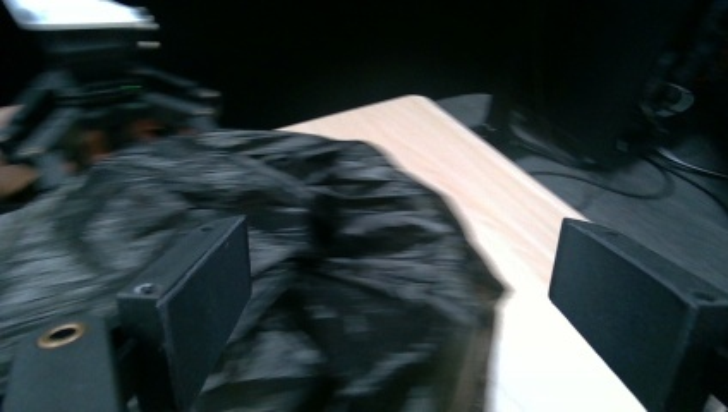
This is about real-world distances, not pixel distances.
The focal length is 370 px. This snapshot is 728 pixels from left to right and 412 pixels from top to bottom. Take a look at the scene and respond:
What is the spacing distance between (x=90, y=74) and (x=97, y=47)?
0.066 feet

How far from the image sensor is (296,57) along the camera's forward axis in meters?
1.103

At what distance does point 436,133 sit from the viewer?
0.588m

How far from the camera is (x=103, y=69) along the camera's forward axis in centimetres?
26.8

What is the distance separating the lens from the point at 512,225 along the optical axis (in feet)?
1.458

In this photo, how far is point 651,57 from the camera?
1.197 metres

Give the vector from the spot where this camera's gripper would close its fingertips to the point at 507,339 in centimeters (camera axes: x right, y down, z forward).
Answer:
(12.5, 11.4, 23.2)

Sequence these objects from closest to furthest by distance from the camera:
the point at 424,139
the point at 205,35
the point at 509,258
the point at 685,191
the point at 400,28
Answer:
the point at 509,258 < the point at 424,139 < the point at 205,35 < the point at 400,28 < the point at 685,191

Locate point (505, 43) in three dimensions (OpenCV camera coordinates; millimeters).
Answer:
(547, -626, 1417)

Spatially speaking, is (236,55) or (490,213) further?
(236,55)

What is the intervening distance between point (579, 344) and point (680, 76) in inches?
64.35

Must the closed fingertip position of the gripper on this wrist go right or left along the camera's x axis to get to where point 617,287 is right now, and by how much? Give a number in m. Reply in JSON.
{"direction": "right", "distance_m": 0.046}

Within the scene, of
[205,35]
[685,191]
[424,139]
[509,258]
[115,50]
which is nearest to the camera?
[115,50]

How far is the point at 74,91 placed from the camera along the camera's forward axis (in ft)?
0.857

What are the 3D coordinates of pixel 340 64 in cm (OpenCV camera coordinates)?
(-7.0, -45.7, 118.8)

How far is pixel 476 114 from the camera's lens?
1.620 meters

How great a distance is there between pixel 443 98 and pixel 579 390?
132.8 cm

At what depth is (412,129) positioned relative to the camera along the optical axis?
0.596 metres

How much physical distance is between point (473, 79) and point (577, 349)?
4.493 feet

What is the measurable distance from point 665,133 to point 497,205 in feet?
5.213

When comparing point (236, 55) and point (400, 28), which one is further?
point (400, 28)

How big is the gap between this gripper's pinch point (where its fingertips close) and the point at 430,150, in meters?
0.462

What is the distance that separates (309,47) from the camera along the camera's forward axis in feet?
3.634

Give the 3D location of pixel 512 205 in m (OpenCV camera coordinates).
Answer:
(0.189, -0.003, 0.470)

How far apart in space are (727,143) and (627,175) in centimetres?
43.6

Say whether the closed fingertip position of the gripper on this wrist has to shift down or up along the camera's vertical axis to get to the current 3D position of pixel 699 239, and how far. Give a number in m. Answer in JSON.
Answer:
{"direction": "down", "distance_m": 0.103}

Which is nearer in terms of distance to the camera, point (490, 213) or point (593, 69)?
point (490, 213)
